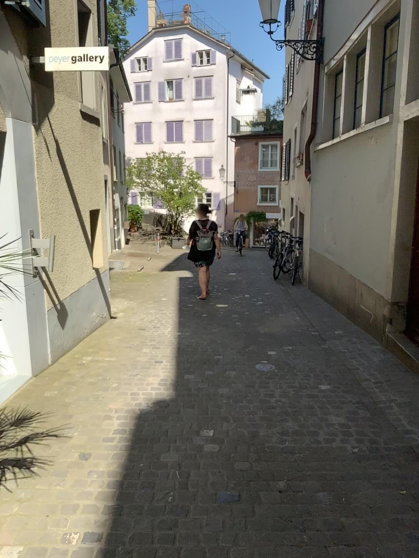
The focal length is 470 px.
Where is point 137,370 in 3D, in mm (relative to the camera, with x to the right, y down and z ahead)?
(-674, 863, 4320)

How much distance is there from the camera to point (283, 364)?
4.53 meters

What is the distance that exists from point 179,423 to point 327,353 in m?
2.13

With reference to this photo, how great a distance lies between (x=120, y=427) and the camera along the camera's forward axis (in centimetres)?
317

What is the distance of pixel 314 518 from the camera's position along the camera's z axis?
2.27 meters

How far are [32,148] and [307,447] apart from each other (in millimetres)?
3167

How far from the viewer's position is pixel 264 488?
2.50 metres

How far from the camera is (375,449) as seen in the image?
2.93 metres

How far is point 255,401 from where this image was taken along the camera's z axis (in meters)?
3.66

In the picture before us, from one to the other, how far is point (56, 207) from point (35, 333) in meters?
1.25

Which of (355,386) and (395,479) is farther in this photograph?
(355,386)

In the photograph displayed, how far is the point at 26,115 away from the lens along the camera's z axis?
12.4ft

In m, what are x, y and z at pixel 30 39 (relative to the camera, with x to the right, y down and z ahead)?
(-1.53, -2.03, 3.98)

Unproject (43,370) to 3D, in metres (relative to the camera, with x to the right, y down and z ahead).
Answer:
(-1.54, 0.86, 4.30)

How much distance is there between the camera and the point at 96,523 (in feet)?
7.29

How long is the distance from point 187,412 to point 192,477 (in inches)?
33.6

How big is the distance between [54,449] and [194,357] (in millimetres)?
2038

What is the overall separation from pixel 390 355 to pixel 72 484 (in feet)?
11.0

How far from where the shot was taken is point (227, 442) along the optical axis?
9.83 feet
